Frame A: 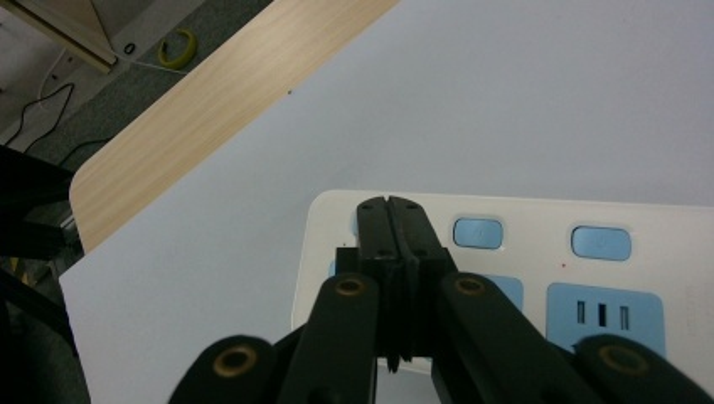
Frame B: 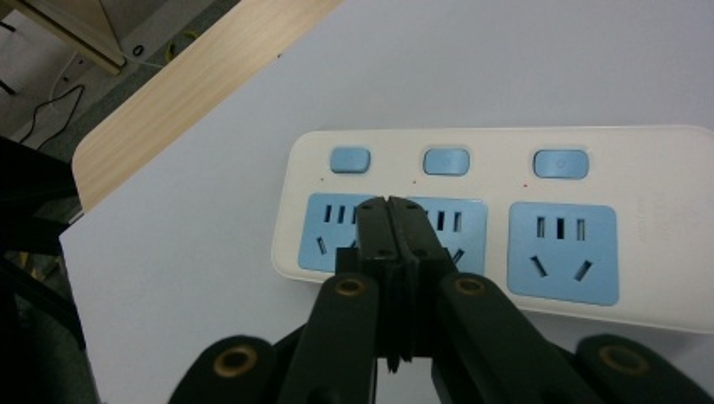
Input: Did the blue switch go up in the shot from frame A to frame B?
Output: yes
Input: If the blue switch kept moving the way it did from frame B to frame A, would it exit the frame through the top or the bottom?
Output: the bottom
